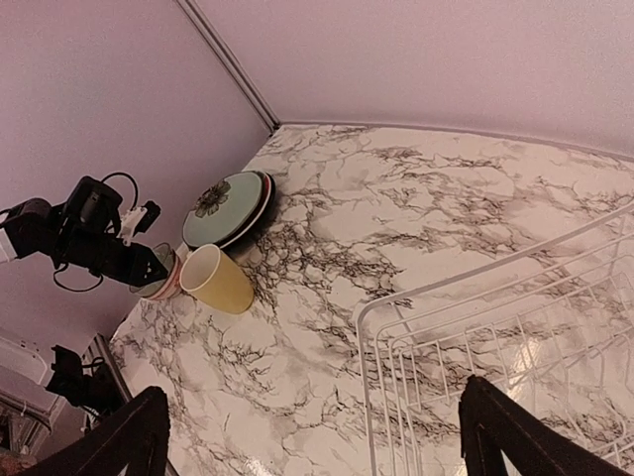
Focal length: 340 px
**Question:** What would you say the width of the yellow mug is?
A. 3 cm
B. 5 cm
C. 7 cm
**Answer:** C.

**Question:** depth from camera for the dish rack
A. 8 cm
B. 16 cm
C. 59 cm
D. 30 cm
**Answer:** D.

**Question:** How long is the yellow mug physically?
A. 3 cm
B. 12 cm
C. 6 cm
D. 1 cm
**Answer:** B.

